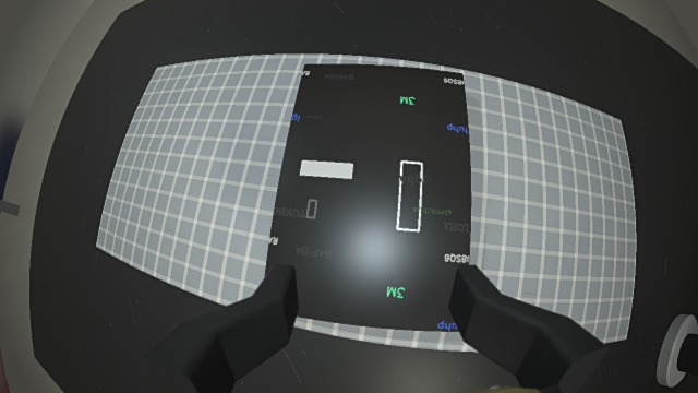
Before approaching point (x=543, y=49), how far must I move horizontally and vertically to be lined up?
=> right: 203 millimetres and up: 163 millimetres
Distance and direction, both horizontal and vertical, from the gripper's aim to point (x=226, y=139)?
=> left: 122 millimetres and up: 54 millimetres
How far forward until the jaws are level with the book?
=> 76 millimetres
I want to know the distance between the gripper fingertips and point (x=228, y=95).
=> 227 millimetres
